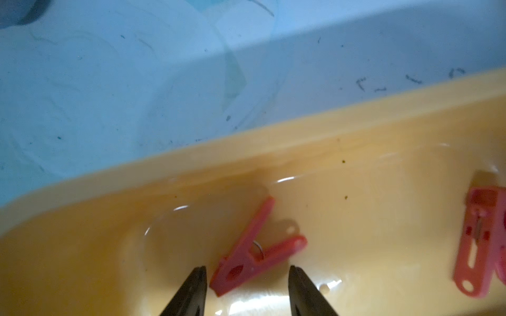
How far away from the fingertips is the red clothespin near (243, 265)?
3 mm
